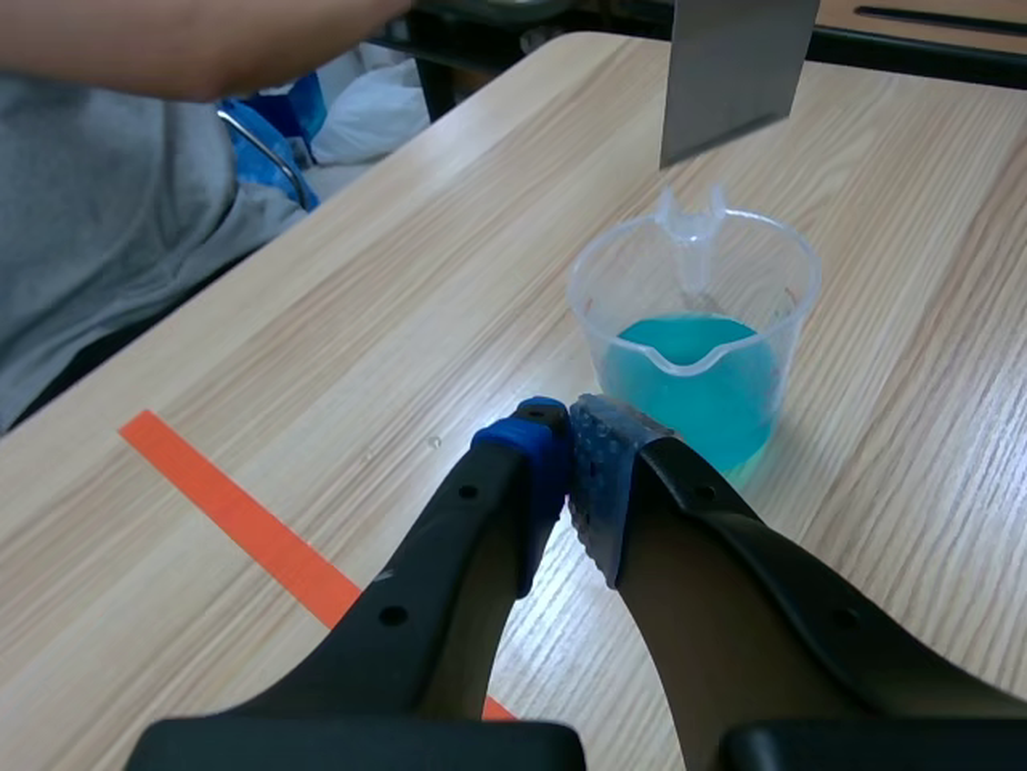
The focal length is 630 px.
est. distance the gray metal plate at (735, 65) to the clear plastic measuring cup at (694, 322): 16.0 cm
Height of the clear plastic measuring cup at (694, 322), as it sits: 8.8 cm
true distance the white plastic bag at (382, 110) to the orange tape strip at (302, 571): 189.5 cm
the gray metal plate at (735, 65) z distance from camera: 15.5 cm
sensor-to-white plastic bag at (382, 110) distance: 189.4 cm
